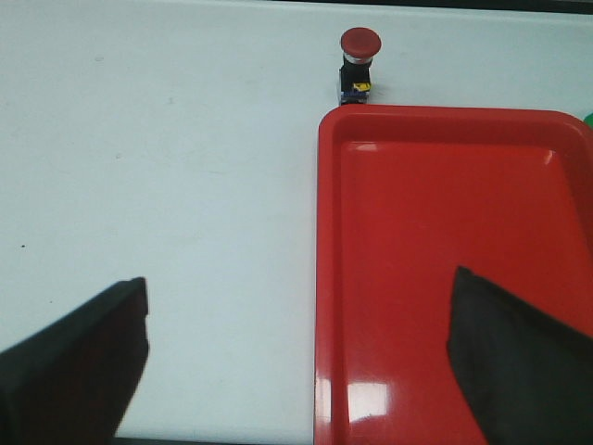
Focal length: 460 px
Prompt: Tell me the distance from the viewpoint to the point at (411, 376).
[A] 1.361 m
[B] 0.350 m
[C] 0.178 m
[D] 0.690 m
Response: B

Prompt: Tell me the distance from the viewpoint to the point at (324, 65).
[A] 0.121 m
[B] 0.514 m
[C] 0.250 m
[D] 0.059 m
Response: B

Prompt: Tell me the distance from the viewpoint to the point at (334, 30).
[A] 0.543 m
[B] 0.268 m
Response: A

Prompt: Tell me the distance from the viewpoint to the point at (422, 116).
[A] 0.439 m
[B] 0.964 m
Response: A

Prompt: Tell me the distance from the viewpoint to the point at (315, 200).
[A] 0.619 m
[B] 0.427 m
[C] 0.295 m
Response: B

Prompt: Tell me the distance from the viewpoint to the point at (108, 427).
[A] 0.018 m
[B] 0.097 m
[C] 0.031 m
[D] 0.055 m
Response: B

